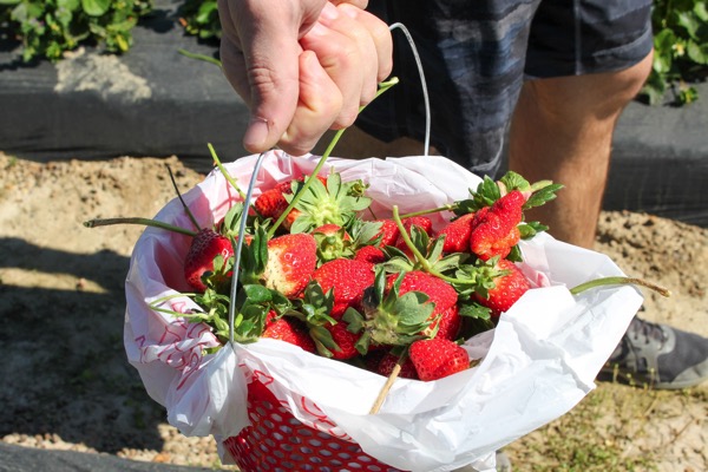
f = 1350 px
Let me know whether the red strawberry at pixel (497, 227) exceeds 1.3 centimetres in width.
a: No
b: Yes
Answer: b
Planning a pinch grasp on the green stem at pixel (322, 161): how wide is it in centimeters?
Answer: 0.3 centimetres
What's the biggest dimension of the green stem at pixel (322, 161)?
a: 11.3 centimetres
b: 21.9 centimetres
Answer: a
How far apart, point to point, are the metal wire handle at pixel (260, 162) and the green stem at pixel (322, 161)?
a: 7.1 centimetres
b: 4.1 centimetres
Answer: a
